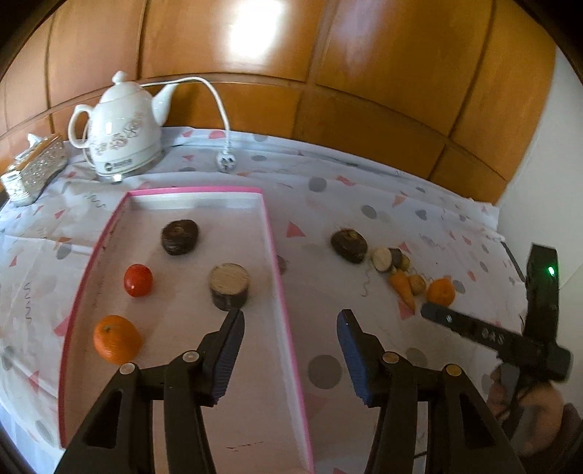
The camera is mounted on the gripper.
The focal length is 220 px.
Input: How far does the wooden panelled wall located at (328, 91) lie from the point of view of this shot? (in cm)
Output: 36.9 cm
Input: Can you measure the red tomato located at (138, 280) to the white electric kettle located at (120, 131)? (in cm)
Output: 26.6 cm
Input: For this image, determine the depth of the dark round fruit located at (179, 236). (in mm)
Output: 203 mm
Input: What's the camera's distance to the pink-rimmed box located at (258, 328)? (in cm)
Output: 18.2 cm
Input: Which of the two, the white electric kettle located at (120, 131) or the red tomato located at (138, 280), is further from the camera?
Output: The white electric kettle
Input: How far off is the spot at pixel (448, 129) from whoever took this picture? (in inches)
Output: 15.6 in
